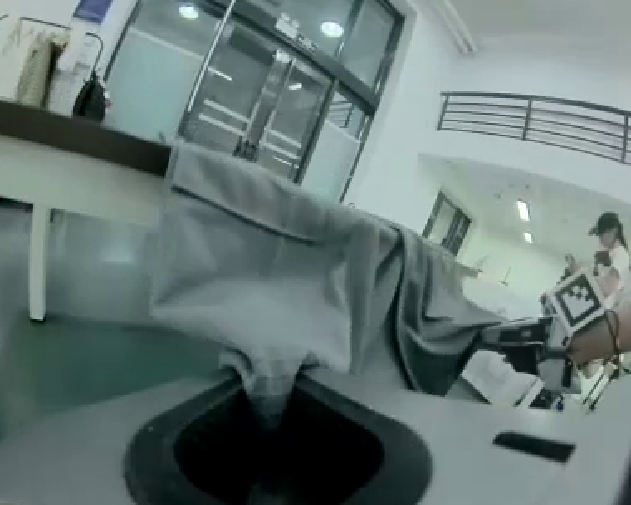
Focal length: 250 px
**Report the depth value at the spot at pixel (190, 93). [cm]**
~214.6 cm

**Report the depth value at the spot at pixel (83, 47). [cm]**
~114.7 cm

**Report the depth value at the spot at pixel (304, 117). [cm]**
~304.9 cm

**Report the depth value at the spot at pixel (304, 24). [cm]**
~256.5 cm

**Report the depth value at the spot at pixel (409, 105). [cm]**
~368.8 cm

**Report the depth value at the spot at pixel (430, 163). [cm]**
~456.5 cm

